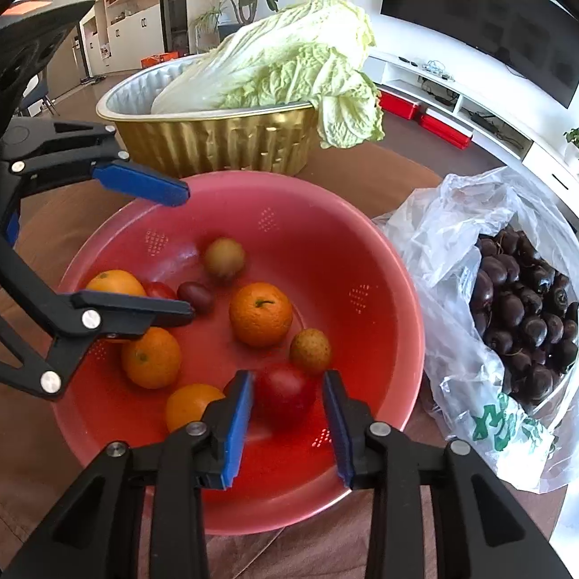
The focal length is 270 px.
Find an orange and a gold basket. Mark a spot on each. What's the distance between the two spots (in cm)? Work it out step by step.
Orange: at (259, 310), depth ≈ 15.0 cm
Gold basket: at (269, 139), depth ≈ 18.1 cm
Difference across the image ≈ 13.2 cm
Depth difference = 18.1 - 15.0 = 3.1 cm
Distance = √(difference across the image² + depth difference²) = √(13.2² + 3.1²) = 13.6 cm
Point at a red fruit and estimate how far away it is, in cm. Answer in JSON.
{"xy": [284, 393], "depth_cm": 12.5}
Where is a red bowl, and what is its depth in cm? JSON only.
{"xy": [306, 242], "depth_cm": 17.0}
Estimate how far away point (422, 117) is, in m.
1.328
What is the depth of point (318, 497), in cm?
8.4
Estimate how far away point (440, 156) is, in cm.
120.5
